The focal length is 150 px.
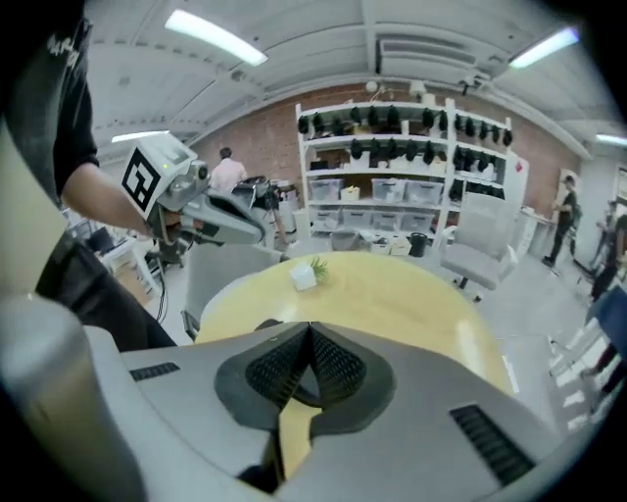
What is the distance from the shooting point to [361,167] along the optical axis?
1.803 m

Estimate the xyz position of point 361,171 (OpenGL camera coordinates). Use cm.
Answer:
(67.3, 107.5, -182.9)

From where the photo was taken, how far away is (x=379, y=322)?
0.255 metres

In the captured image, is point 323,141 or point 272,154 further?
point 272,154

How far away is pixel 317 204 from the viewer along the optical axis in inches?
91.97

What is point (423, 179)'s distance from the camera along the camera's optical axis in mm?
1683

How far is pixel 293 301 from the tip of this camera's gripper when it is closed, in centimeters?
23.5

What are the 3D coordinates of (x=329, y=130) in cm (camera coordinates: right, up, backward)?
(26.5, 175.3, -183.3)

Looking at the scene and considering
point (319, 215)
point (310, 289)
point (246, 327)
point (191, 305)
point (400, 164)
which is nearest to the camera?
point (246, 327)

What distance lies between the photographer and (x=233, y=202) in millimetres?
197

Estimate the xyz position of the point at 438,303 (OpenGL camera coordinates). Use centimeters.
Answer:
(28.4, -12.0, -26.2)

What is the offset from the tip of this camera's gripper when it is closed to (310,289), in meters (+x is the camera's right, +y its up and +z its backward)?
(0.003, -0.046, -0.252)

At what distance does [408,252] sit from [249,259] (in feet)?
6.278

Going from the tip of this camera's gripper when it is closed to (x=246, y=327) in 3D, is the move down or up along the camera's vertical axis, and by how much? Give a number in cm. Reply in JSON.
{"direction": "down", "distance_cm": 10.8}

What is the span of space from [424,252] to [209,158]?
5231mm

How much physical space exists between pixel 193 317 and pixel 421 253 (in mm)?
2303

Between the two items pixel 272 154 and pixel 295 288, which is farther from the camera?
pixel 272 154

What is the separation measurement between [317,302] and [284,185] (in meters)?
2.596

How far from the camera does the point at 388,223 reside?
2006 mm

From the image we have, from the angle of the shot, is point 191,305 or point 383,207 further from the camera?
point 383,207

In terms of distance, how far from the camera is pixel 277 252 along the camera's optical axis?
0.704 meters

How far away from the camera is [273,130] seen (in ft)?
8.077

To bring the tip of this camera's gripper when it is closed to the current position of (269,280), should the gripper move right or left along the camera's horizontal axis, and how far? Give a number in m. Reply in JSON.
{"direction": "left", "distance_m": 0.111}

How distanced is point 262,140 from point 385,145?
8.024 feet

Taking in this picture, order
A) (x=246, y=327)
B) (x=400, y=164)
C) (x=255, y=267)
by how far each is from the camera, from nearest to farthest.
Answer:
(x=246, y=327) → (x=255, y=267) → (x=400, y=164)

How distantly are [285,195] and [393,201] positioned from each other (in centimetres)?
175.6

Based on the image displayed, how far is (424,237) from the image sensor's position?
164.7 centimetres
